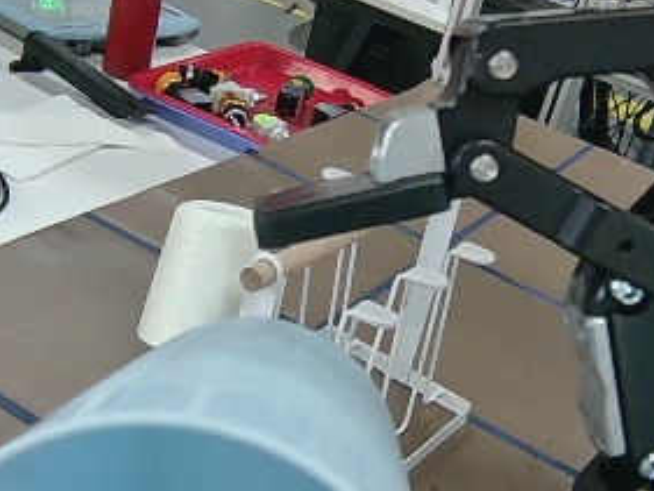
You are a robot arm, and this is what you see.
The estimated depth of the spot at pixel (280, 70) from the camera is 1495 mm.
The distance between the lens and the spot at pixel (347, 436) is 172 mm.
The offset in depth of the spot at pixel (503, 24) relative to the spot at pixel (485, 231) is -897 mm.
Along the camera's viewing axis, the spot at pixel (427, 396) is 796 mm out.
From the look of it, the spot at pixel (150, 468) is 216 mm from the camera.
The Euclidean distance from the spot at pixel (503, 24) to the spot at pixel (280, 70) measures 1321 mm.
